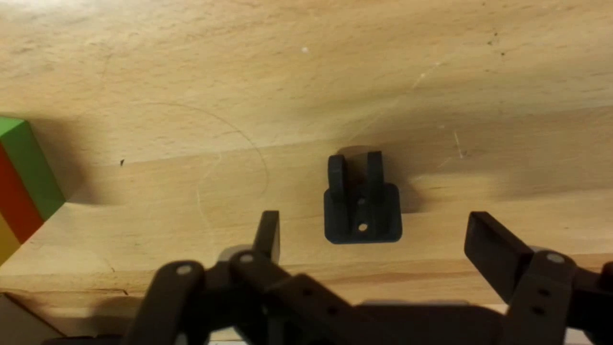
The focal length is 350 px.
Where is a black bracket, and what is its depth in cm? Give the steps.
Pixel: (362, 214)
Edges: (323, 198), (399, 196)
Span in pixels = √((399 - 323)² + (198 - 196)²) = 76 px
True span ≈ 3.9 cm
Depth = focal length × true span / span in pixels = 350 × 3.9 / 76 = 18.0 cm
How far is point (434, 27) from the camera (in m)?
0.142
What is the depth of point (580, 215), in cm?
19.0
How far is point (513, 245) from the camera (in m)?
0.127
